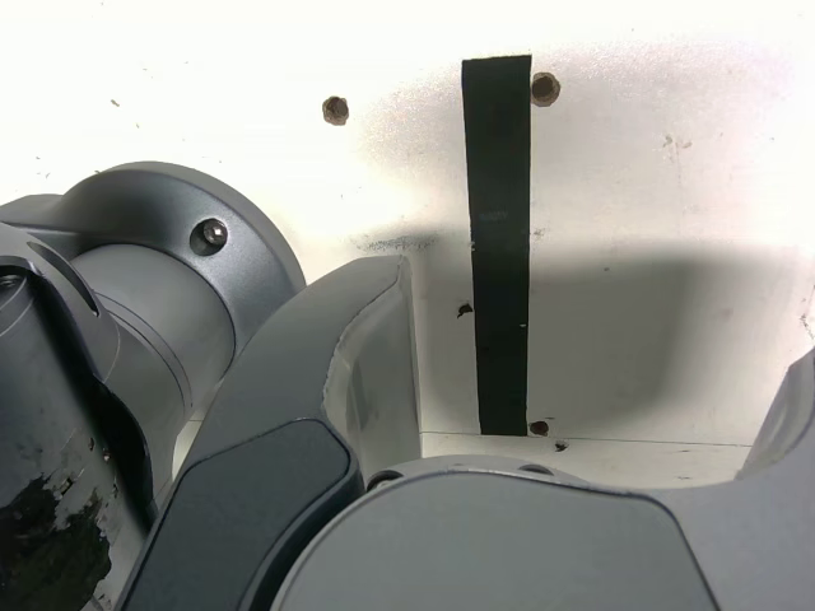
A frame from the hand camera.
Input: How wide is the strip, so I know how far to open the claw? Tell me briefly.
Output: 2.0 centimetres wide.
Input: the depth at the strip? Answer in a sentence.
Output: It's roughly 17.3 centimetres from the lens.
